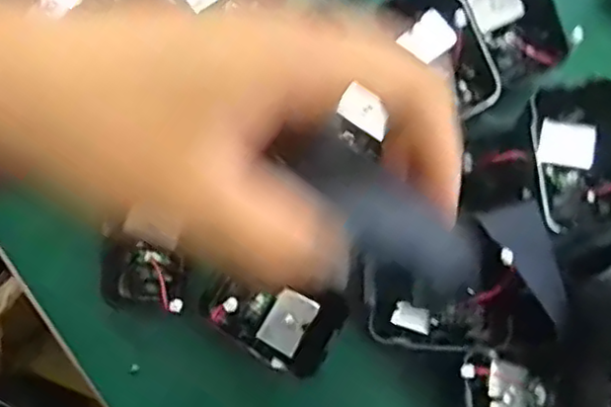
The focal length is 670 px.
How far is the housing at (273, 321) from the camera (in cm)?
31.8
